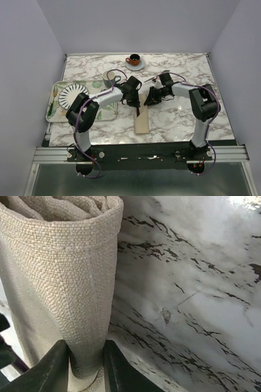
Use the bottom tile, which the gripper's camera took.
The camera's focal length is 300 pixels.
> Let me know the depth of the surface at (245, 343).
1. 10.3 centimetres
2. 6.4 centimetres
1
> Let me know the depth of the case at pixel (54, 260).
1. 3.5 centimetres
2. 9.6 centimetres
3. 6.8 centimetres
4. 4.9 centimetres
2
> Let me know the depth of the surface at (100, 255).
1. 15.8 centimetres
2. 10.0 centimetres
2
> Let me know the depth of the surface at (260, 372).
1. 10.4 centimetres
2. 18.8 centimetres
3. 3.2 centimetres
4. 5.8 centimetres
1
